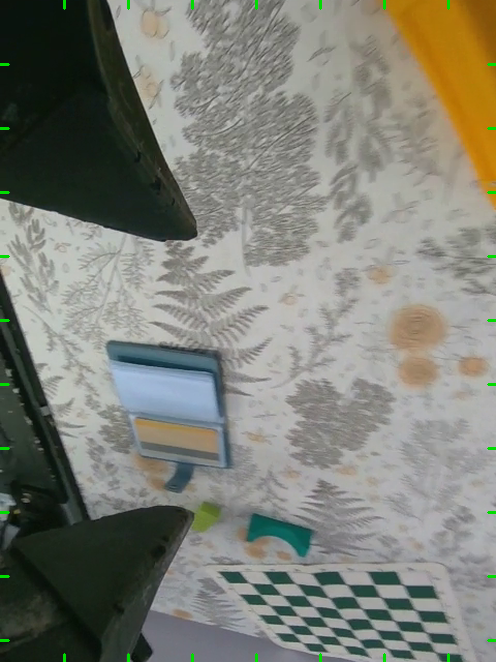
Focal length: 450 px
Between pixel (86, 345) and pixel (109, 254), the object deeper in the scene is pixel (86, 345).
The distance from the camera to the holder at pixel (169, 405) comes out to 406 millimeters.
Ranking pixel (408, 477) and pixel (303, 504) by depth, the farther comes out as pixel (303, 504).
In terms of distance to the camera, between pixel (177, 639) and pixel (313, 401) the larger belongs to pixel (177, 639).
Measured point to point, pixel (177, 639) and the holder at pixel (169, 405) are 640 millimeters apart.
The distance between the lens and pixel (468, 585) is 513 millimeters.
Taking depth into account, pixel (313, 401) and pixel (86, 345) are 211 millimeters apart.
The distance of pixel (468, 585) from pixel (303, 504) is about 241 millimeters.
